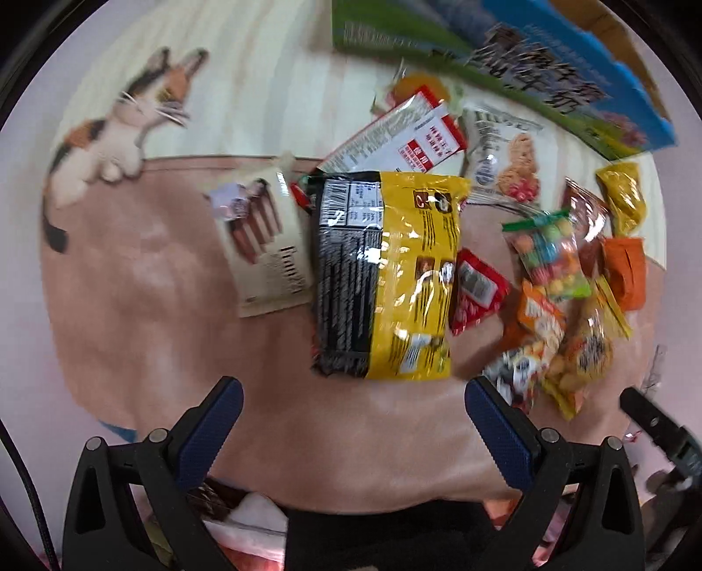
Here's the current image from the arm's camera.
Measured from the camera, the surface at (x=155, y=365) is 7.1 inches away.
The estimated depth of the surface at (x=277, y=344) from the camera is 7.5 inches.
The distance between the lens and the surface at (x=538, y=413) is 8.1 inches.
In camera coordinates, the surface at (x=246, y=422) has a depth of 7.4 inches.
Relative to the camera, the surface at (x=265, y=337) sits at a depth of 7.4 inches.
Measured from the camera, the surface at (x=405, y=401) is 7.8 inches away.
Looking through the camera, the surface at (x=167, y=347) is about 7.1 inches away.
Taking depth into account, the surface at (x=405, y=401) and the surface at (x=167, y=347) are 7.8 inches apart.
